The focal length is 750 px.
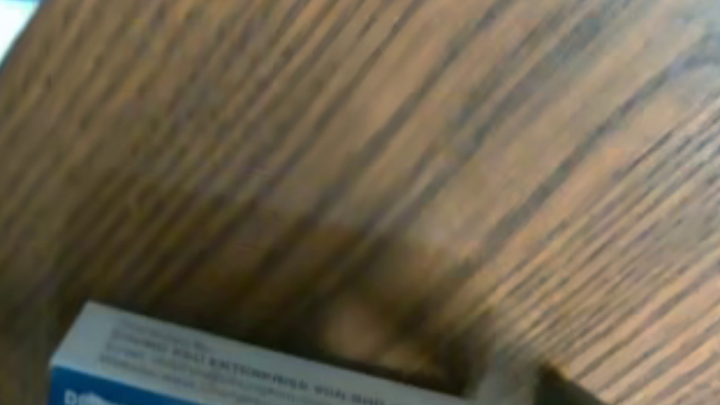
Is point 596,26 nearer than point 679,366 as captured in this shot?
Yes

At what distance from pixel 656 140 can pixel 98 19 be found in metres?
0.062

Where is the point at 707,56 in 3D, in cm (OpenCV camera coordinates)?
(3.5, -1.5, 8.0)

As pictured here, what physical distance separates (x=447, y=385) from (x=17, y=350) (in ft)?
0.192

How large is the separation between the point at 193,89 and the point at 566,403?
0.055 metres

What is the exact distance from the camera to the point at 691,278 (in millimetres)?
93

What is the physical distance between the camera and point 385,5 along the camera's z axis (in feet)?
0.256

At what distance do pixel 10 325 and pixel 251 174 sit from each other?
0.042 metres

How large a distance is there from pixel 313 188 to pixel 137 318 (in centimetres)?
2.8

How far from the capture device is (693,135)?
0.084 meters

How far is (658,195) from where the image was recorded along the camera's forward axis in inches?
3.46

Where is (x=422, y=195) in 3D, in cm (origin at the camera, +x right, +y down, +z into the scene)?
(0.7, -0.1, 8.8)

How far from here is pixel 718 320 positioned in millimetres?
95

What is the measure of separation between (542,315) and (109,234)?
0.054 metres

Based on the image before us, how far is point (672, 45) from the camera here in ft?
0.262

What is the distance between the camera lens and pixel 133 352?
3.42 inches

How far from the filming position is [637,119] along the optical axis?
0.274 feet

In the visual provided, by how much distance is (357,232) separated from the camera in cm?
9.1

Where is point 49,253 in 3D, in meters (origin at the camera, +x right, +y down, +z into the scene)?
(-0.040, 0.007, 0.093)
